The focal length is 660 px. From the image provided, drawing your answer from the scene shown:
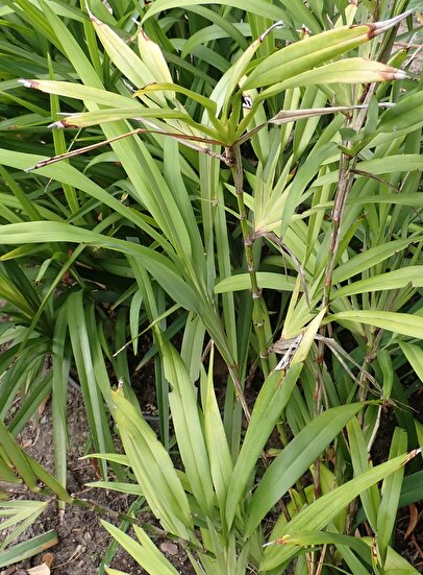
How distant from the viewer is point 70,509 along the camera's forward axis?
1011 millimetres

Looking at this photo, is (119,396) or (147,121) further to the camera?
(119,396)

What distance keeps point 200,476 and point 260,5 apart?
17.8 inches

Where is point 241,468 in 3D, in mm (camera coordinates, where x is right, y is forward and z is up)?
(29, 645, -173)

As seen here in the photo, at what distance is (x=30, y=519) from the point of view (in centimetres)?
84

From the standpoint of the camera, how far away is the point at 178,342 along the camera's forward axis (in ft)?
3.43

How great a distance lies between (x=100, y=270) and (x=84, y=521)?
1.20ft

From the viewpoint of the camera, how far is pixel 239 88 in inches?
18.1

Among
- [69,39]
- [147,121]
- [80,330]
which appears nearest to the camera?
[147,121]

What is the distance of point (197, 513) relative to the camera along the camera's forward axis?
2.47ft

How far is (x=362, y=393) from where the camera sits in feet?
2.51

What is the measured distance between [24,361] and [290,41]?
0.58 m

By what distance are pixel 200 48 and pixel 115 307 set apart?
0.41 metres

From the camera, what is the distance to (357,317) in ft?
1.97

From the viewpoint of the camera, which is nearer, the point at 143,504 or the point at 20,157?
the point at 20,157

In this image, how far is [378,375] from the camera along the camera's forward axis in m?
0.86

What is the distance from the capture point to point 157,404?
963mm

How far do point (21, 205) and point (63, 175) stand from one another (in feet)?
0.55

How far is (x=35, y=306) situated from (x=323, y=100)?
485 mm

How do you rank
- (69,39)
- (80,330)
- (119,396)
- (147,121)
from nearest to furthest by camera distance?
(147,121)
(119,396)
(69,39)
(80,330)

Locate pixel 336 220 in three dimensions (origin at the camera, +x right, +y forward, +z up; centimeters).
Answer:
(11, 55, 6)

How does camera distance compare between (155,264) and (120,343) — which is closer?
(155,264)

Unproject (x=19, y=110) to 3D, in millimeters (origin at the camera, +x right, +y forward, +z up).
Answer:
(-297, 1025, 275)
